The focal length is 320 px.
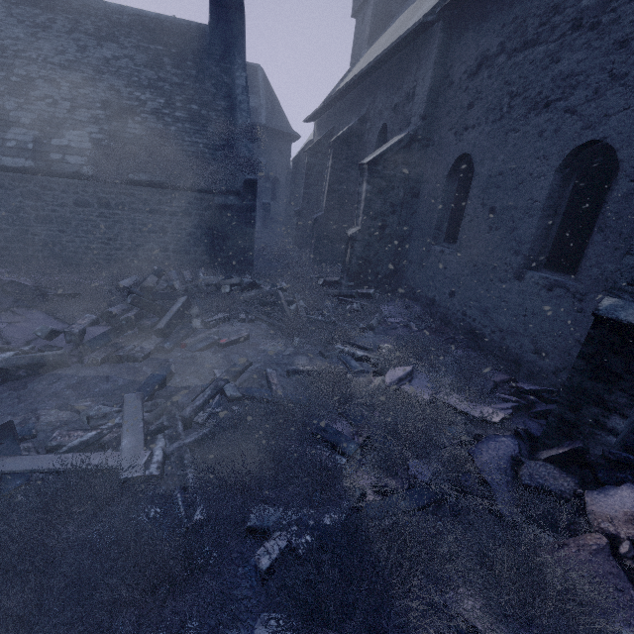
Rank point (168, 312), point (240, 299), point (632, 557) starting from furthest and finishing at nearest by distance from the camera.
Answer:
1. point (240, 299)
2. point (168, 312)
3. point (632, 557)

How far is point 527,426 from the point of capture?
4199mm

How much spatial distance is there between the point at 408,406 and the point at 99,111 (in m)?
12.3

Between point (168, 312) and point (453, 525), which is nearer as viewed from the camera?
point (453, 525)

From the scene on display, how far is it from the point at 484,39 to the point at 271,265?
9.58 metres

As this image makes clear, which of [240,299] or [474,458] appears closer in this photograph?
[474,458]

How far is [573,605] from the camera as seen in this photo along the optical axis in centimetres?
226

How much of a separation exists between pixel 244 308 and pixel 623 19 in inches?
304

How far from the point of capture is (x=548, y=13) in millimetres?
5215

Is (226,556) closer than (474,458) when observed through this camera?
Yes

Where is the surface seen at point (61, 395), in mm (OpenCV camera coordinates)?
(-3527, 1089, 4383)

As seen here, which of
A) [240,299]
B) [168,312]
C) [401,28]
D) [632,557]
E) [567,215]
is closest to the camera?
[632,557]

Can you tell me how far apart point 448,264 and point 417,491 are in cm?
564

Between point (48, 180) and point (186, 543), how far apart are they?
1052 cm

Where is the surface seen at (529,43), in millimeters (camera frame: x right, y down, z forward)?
(3716, -4789, 5543)

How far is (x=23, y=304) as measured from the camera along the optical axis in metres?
6.09

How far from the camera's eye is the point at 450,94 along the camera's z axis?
7590 millimetres

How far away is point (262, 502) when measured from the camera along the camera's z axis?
10.2 ft

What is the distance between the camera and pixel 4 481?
9.70ft

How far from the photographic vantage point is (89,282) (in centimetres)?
790

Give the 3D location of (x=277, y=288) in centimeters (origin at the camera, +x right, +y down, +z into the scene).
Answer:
(-107, -77, 868)

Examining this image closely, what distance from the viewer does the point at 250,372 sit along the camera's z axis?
5.35 meters

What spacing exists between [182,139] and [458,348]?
10.3m
